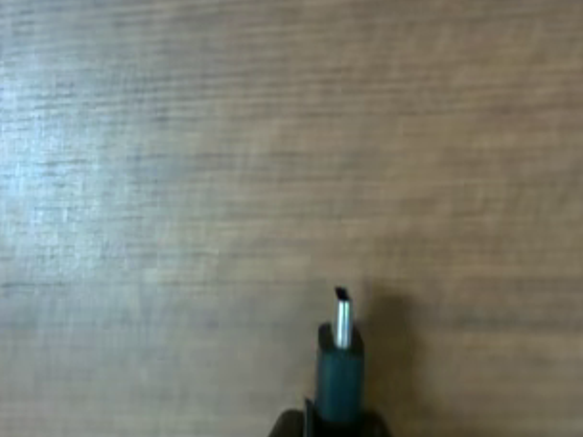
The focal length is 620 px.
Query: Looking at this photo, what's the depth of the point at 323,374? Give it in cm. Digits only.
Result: 8.9
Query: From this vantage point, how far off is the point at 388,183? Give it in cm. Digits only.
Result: 9.6
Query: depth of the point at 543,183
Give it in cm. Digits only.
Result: 9.1
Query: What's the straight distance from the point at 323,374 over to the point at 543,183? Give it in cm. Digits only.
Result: 4.3
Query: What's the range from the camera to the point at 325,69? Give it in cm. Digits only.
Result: 9.8
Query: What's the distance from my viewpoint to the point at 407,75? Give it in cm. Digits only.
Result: 9.5
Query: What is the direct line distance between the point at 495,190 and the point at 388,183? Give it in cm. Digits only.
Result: 1.6
